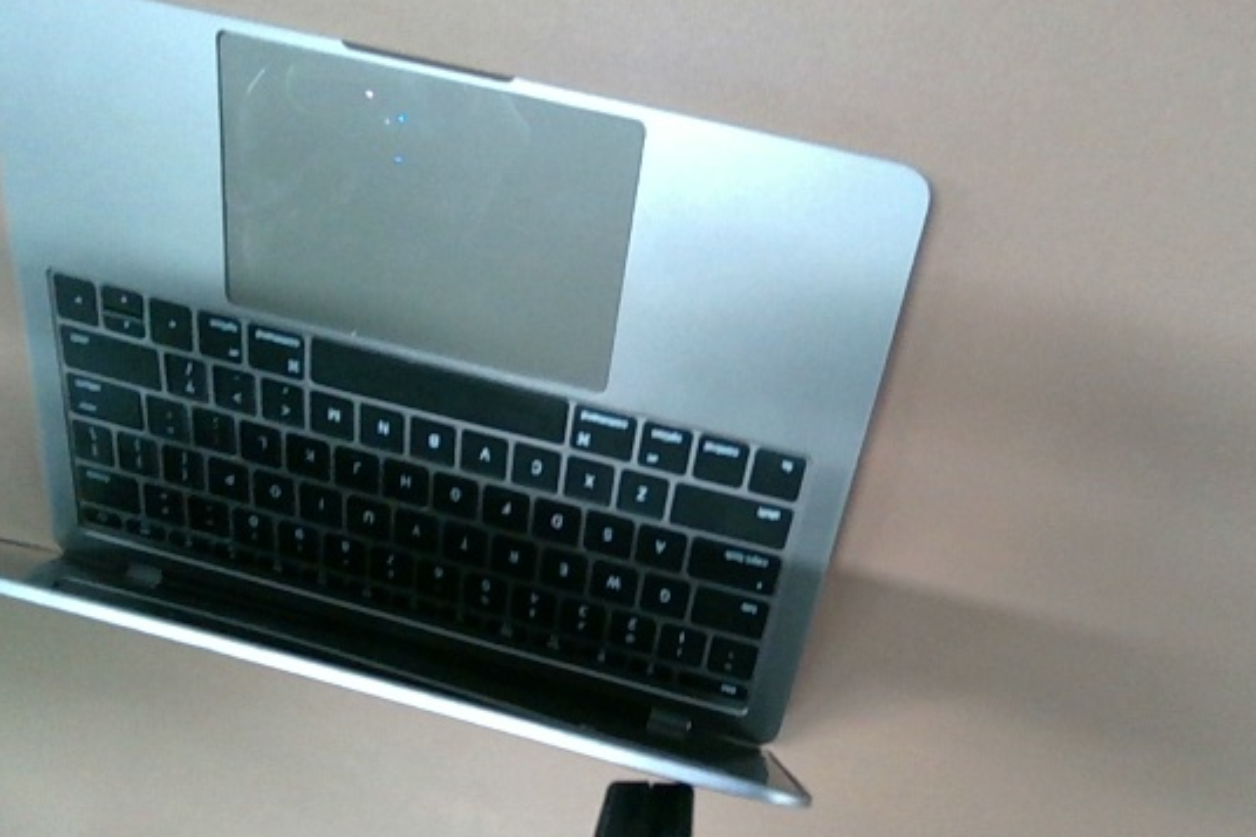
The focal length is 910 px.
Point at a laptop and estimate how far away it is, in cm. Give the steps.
Pixel: (460, 385)
Edge pixels: (23, 306), (848, 483)
Span in the image = √((848 − 23)² + (483 − 306)²) = 844 px
Real span ≈ 30.1 cm
Depth = focal length × real span ÷ span in the image = 910 × 30.1 ÷ 844 = 32.5 cm
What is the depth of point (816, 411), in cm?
28.8
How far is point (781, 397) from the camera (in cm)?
28.8
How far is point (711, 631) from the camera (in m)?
0.33
